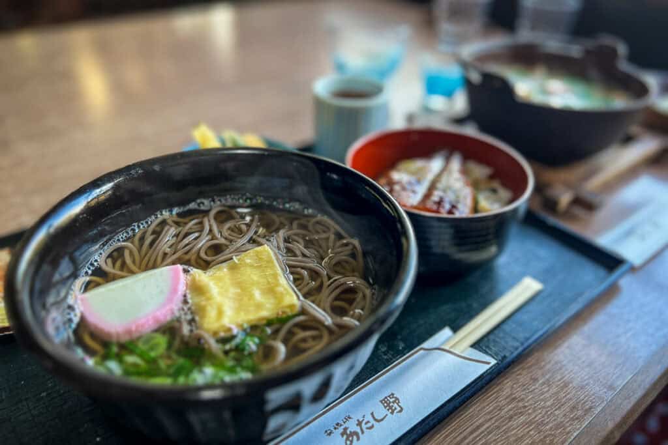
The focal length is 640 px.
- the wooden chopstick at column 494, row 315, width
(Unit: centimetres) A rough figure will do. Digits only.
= 1
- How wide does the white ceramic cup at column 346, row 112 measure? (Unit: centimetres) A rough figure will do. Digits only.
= 7
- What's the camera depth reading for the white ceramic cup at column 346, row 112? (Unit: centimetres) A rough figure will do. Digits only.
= 46
